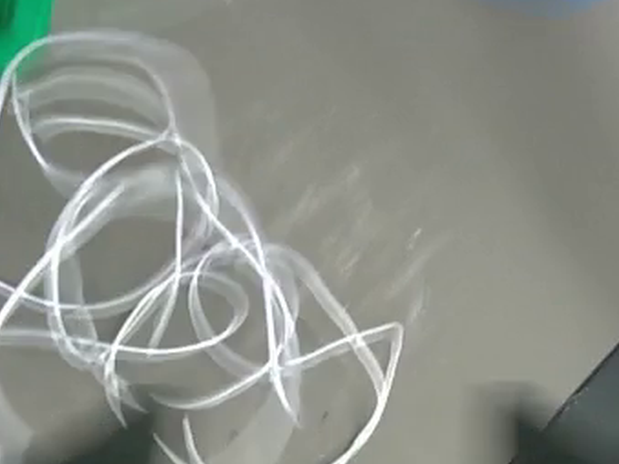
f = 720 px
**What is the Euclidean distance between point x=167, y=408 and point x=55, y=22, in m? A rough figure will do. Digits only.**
0.18

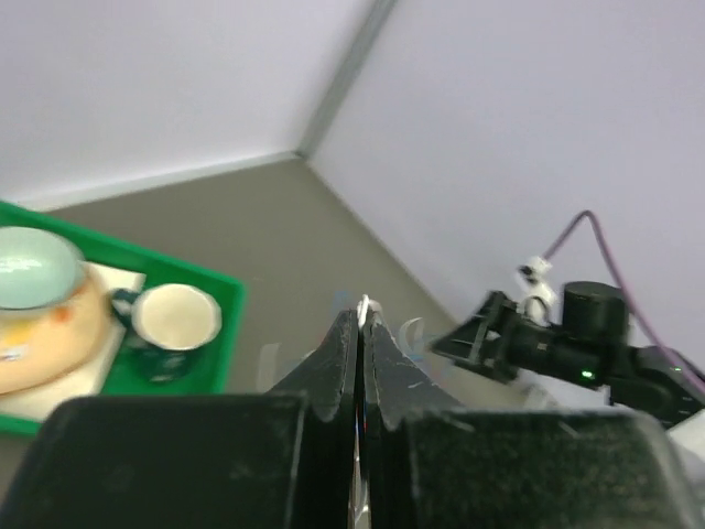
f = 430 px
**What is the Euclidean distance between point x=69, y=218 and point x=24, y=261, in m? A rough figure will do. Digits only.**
0.16

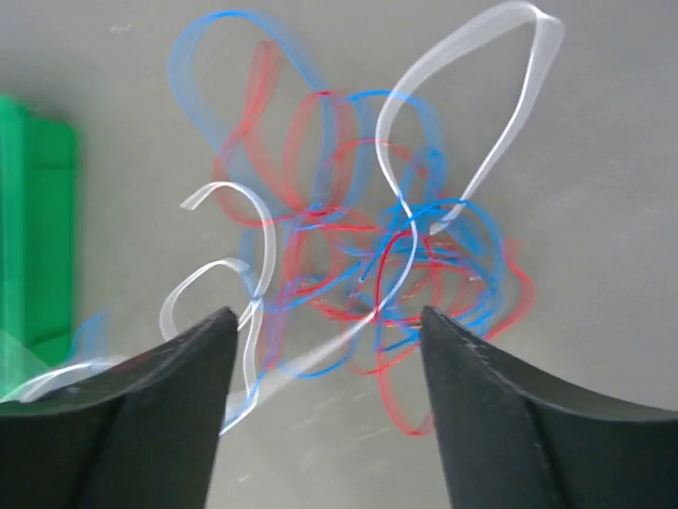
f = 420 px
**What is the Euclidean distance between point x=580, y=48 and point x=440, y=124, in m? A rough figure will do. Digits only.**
0.08

